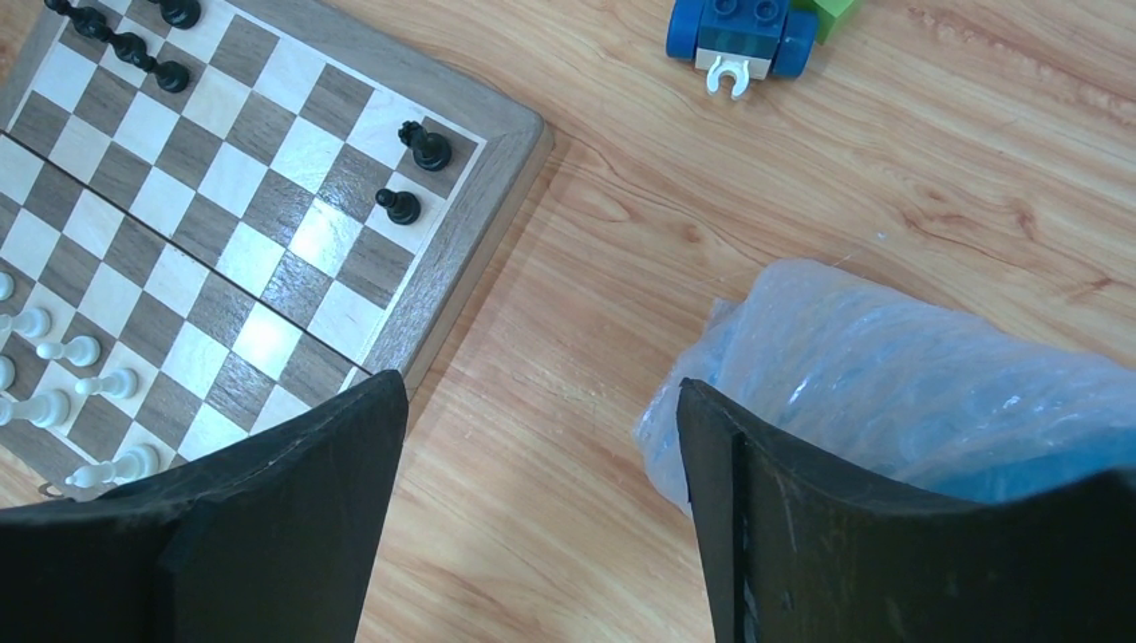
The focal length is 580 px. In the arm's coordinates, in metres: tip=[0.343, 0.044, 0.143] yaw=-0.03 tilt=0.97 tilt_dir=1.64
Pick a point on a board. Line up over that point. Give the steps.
Board: pixel (239, 166)
Going straight down, the gripper lands at: (592, 377)
Error right in the image ≈ -0.175 m
Error up in the image ≈ 0.106 m
Image right, in the arm's axes = (cos(yaw), sin(yaw)) = (cos(-0.03), sin(-0.03)) = (1.000, -0.030)
Image up, in the arm's axes = (-sin(yaw), cos(yaw)) = (0.030, 1.000)
Move = error right × image right + error up × image up = -0.175 × (1.000, -0.030) + 0.106 × (0.030, 1.000) = (-0.172, 0.111) m
Goal = tip + move = (0.343, 0.044) + (-0.172, 0.111) = (0.171, 0.155) m
Length of the move = √((-0.172)² + 0.111²) = 0.205 m
Lined up before the move (within 0.02 m)? 0.205 ≥ 0.02, so no
